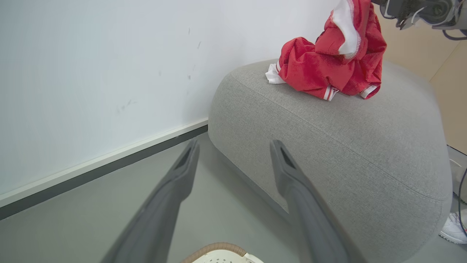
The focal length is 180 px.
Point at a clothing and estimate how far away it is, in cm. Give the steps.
Position in the image: (334, 66)
Endpoints: (281, 50), (384, 50)
Apparent size = 384 - 281 = 103 px
Physical size ≈ 20.7 cm
Depth = focal length × physical size / apparent size = 180 × 20.7 / 103 = 36.2 cm
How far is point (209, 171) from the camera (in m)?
0.595
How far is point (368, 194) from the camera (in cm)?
29.5
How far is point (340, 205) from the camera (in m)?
0.323
